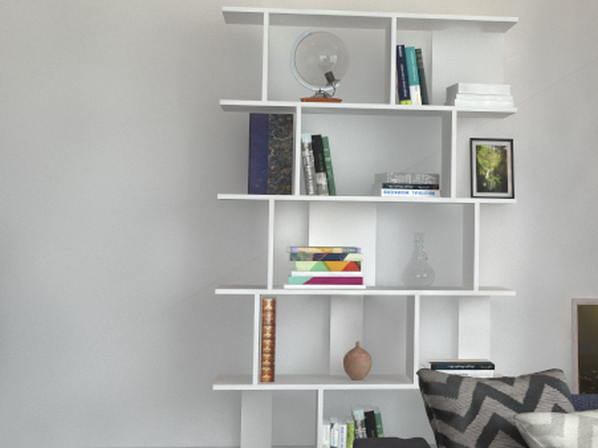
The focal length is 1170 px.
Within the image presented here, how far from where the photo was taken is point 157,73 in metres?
4.80

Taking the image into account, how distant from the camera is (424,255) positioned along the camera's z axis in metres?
4.60

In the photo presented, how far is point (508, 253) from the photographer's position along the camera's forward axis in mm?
4823

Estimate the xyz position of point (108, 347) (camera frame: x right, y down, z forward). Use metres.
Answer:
(-0.75, 0.49, 4.80)

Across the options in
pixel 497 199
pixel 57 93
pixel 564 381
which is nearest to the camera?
pixel 564 381

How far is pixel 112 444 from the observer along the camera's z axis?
4807mm

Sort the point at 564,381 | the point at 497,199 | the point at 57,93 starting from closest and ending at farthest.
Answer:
1. the point at 564,381
2. the point at 497,199
3. the point at 57,93

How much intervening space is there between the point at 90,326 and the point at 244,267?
2.11ft

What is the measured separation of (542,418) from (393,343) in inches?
94.2

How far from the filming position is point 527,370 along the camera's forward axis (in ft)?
15.8

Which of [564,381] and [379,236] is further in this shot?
[379,236]

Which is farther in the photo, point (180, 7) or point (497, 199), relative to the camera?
point (180, 7)

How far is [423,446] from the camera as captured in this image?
2.66 meters

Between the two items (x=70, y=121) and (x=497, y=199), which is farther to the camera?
(x=70, y=121)

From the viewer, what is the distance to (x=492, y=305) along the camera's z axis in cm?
482

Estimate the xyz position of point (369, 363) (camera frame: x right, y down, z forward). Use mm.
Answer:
(277, 544, 4605)

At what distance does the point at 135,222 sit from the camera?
4805mm

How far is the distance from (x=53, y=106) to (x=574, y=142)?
6.99 feet

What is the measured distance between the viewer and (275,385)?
4.50 m

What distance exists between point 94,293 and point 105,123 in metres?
0.68

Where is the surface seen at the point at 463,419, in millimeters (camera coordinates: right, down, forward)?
(347, 412, 2473)

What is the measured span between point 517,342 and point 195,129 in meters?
1.59

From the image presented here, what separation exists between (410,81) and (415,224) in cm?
61
